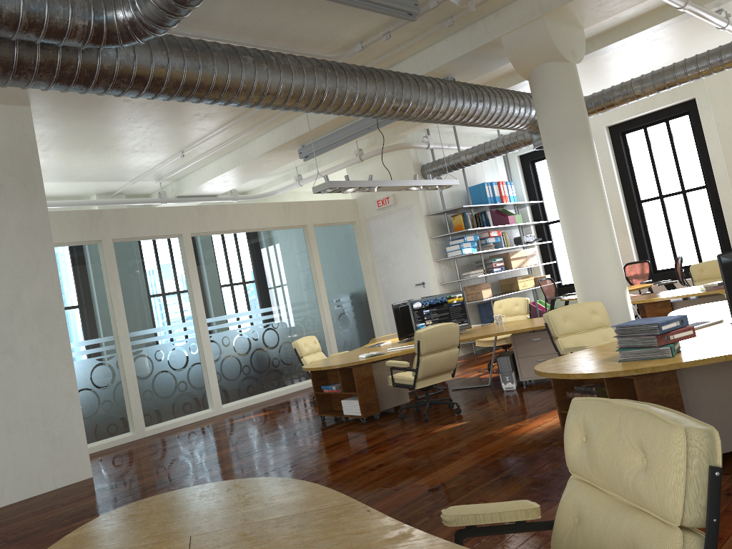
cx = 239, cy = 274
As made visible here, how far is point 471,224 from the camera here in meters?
12.3

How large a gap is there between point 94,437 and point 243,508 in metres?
7.04

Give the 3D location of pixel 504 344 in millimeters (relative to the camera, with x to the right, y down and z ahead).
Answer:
(3870, 1018, 9258)

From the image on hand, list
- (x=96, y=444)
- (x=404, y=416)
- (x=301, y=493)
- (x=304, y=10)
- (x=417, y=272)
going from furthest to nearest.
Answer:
(x=417, y=272) > (x=96, y=444) > (x=404, y=416) > (x=304, y=10) > (x=301, y=493)

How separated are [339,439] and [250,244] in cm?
526

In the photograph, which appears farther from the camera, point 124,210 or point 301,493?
point 124,210

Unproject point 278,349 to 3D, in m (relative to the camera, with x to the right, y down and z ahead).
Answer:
(0.71, 1.37, 11.48)

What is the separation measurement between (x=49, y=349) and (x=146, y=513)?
4886 millimetres

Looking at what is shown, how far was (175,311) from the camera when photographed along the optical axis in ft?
33.7

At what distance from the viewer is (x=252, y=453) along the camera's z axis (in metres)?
6.96

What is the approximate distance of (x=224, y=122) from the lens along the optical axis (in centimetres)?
962

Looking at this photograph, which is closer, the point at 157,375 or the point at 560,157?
the point at 560,157

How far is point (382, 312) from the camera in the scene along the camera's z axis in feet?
43.2

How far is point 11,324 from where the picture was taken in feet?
23.0

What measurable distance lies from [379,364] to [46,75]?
17.0 ft

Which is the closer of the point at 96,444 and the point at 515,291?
the point at 96,444

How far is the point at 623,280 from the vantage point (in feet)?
23.3

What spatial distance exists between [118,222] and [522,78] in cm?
668

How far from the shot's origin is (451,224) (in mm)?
12686

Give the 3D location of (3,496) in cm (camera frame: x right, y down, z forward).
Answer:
(-248, 234, 668)

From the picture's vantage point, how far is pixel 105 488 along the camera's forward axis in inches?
260

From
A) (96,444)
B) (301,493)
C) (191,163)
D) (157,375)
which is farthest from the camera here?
(191,163)

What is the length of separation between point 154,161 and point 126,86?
20.7ft
